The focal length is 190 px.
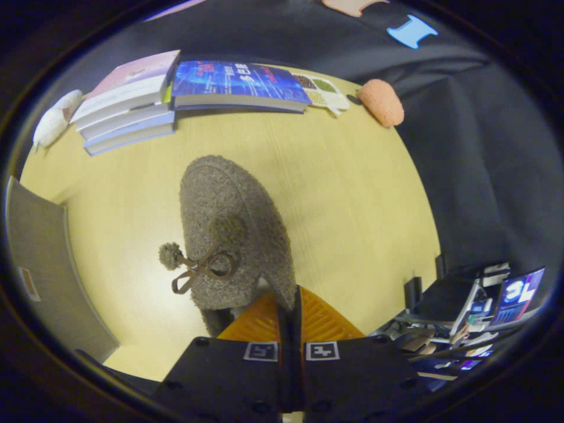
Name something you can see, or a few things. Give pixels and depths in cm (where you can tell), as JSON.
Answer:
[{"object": "grey flat panel", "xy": [50, 270]}, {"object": "pale wood-grain tabletop", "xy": [341, 193], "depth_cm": 34.0}, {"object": "shoe", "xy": [232, 229]}, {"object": "blue book", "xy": [238, 85], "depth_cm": 26.7}]

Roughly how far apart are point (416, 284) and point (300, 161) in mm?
401

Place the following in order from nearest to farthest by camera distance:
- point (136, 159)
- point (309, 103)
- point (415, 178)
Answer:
point (136, 159), point (309, 103), point (415, 178)

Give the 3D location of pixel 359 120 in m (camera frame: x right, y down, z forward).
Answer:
(0.211, -0.294, 0.452)

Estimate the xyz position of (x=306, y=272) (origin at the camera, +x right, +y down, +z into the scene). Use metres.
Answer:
(0.036, 0.103, 0.270)

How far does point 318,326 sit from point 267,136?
0.330 m

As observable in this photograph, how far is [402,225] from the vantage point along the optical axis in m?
0.391

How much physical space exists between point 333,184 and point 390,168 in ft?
0.733

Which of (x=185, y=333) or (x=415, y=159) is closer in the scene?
(x=185, y=333)

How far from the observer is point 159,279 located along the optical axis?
0.640 ft

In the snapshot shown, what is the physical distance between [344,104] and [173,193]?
478 millimetres

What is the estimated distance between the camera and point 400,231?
1.255 ft

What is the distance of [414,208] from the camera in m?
0.436

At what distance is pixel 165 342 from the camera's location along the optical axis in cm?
16.3

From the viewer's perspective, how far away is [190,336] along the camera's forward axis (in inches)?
7.15

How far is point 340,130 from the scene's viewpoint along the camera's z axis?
15.89 inches

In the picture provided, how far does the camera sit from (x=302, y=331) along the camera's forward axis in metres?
0.080

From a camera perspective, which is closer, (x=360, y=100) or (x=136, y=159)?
(x=136, y=159)
